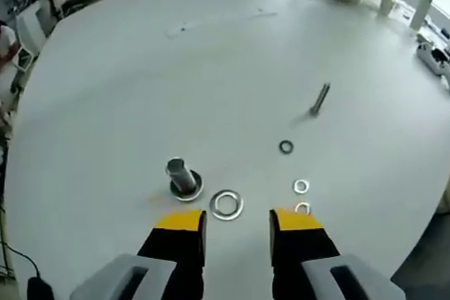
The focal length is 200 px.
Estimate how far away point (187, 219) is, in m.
0.093
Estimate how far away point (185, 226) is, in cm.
8.5
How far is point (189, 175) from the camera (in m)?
0.185
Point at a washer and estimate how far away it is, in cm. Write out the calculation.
Pixel: (226, 217)
Endpoints: (209, 204), (243, 204)
Size in the image = 243 - 209 = 34 px
Physical size ≈ 3.7 cm
Depth = focal length × physical size / size in the image = 200 × 3.7 / 34 = 21.8 cm
